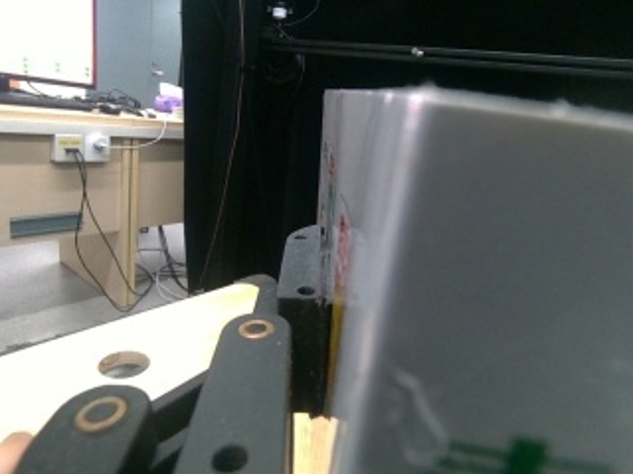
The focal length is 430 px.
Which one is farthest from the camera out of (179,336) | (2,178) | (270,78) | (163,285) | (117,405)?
(163,285)

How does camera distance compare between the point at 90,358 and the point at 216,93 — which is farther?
the point at 216,93

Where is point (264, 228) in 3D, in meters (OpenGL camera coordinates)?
(-0.202, 0.034, -1.668)

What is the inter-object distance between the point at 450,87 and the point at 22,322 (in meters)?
1.604

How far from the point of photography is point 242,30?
1.353 m

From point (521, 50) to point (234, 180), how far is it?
965mm

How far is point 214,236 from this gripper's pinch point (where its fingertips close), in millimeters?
1495

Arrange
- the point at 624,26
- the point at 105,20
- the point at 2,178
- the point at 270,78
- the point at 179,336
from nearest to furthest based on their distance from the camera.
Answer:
the point at 179,336
the point at 624,26
the point at 2,178
the point at 270,78
the point at 105,20

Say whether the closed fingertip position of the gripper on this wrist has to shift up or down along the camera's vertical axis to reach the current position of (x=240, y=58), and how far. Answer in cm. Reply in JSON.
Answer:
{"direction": "up", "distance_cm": 58.3}

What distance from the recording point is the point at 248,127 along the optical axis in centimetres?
148.6

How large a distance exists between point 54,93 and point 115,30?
12.257 feet

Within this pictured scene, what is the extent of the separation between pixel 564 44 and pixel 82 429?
1.134 metres

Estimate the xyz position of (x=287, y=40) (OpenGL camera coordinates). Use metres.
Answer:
(-0.095, 0.654, -1.423)

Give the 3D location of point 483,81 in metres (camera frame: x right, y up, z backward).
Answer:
(0.407, 0.378, -1.036)

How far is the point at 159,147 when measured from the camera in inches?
63.64

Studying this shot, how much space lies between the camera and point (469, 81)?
3.477 ft

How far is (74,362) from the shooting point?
17.20 inches

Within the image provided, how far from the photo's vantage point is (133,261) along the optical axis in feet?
5.570

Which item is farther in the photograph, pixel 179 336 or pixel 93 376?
pixel 179 336

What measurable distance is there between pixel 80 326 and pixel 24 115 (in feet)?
2.425

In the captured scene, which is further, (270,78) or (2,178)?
(270,78)

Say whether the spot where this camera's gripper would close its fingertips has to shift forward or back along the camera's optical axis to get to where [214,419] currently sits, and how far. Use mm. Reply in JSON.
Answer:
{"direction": "back", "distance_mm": 56}

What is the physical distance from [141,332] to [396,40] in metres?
1.049

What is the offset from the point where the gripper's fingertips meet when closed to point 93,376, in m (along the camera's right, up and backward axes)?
(-0.230, -0.130, -0.308)

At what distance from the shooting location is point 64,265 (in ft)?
6.484

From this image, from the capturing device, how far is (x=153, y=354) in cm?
47.0

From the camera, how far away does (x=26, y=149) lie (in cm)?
128.8
